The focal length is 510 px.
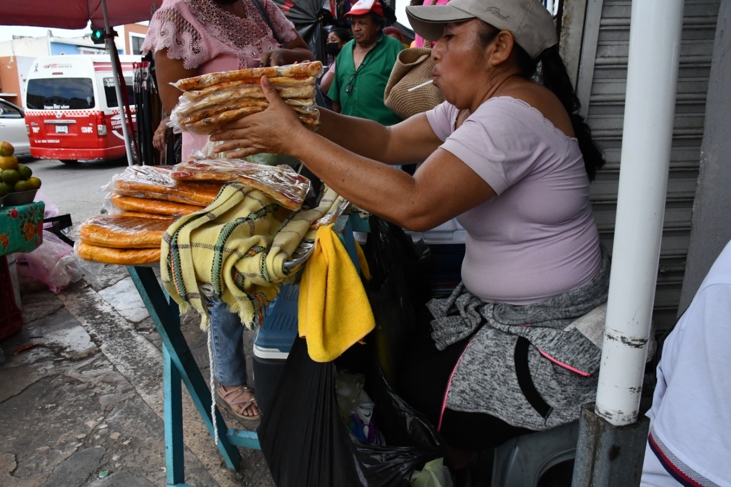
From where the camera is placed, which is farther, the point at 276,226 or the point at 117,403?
the point at 117,403

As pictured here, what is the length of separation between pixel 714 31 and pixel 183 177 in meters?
2.21

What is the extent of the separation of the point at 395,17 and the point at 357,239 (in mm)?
4187

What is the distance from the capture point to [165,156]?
3.25 m

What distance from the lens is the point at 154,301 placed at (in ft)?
4.77

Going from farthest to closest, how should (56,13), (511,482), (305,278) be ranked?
(56,13) > (511,482) > (305,278)

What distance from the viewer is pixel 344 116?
181 centimetres

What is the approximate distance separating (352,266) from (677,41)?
0.74 metres

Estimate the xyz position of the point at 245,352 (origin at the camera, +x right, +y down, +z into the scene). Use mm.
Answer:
(-715, 652, 3039)

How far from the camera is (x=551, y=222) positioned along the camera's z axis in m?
1.34

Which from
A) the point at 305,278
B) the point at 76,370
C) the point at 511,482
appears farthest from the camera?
the point at 76,370

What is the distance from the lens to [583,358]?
1.27 metres

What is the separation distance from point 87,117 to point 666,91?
11106 millimetres

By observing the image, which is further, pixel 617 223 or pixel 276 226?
pixel 276 226

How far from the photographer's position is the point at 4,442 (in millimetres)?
2240

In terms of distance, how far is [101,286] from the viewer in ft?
13.3

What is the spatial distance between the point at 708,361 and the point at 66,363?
10.3 ft

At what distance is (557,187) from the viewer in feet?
4.30

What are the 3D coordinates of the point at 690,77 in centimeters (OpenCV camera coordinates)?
(138, -71, 216)

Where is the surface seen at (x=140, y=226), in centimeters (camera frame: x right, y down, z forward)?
(-51, -4, 115)

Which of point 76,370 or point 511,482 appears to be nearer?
point 511,482

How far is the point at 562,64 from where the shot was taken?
1463 millimetres

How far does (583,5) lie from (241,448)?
7.75 ft
